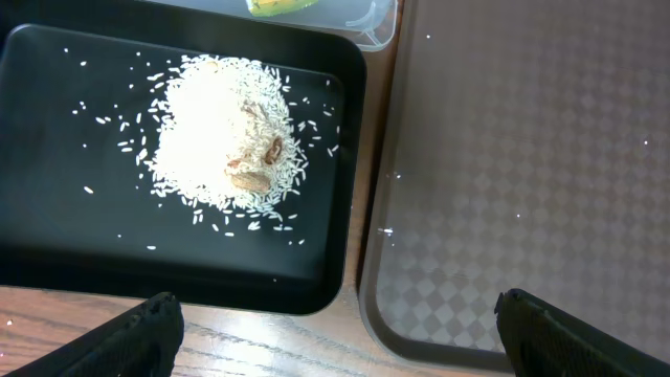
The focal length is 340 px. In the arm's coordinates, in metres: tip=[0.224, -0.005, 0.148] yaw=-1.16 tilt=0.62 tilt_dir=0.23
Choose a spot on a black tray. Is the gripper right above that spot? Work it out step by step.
Black tray: pixel (247, 271)
Spot straight below the gripper: (308, 266)
Gap right in the picture: about -0.043 m
Gap up in the picture: about -0.003 m
Picture right, in the arm's axes = (cos(yaw), sin(yaw)) = (cos(-1.16), sin(-1.16)) = (0.399, -0.917)
Picture up, in the arm's axes = (-sin(yaw), cos(yaw)) = (0.917, 0.399)
Move = gap right * picture right + gap up * picture up = -0.043 * (0.399, -0.917) + (-0.003) * (0.917, 0.399) = (-0.020, 0.038) m
New position = tip + move = (0.224, -0.005) + (-0.020, 0.038) = (0.204, 0.033) m
Length of the move = sqrt((-0.020)^2 + 0.038^2) = 0.043 m
Lined up (within 0.02 m)? 0.043 >= 0.02, so no
